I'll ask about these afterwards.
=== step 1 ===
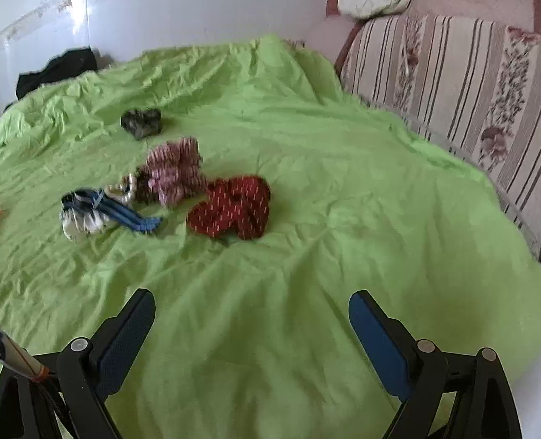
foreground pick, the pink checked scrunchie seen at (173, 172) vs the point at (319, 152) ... pink checked scrunchie seen at (173, 172)
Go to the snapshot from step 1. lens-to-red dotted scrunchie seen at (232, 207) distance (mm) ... 238
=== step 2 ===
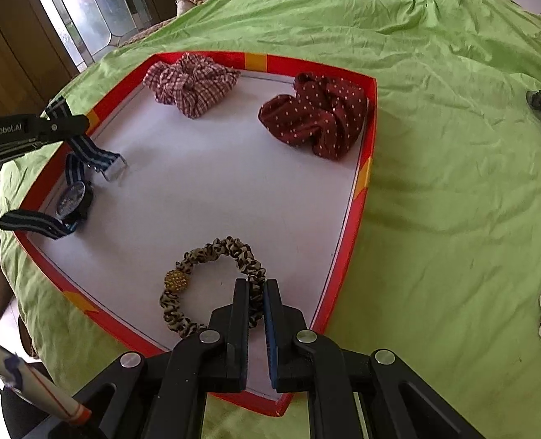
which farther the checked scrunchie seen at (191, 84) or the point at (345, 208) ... checked scrunchie seen at (191, 84)
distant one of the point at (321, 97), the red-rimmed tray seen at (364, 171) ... point at (321, 97)
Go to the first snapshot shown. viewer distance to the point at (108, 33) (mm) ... 594
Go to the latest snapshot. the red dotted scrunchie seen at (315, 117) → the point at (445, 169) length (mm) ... 121
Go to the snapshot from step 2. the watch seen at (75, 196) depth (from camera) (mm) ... 164
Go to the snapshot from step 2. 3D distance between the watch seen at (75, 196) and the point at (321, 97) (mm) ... 216
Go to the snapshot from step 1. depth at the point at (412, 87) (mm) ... 424
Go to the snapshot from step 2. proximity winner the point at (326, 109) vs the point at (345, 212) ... point at (345, 212)
